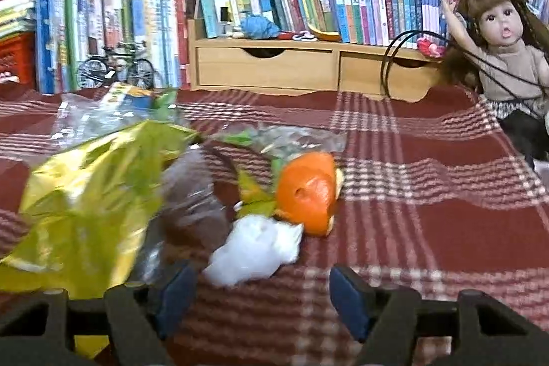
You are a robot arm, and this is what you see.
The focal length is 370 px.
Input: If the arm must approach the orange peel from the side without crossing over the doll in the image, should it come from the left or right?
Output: left
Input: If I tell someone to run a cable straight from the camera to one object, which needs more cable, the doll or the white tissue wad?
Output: the doll
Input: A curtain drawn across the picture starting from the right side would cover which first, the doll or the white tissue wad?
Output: the doll
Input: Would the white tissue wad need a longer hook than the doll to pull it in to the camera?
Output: no
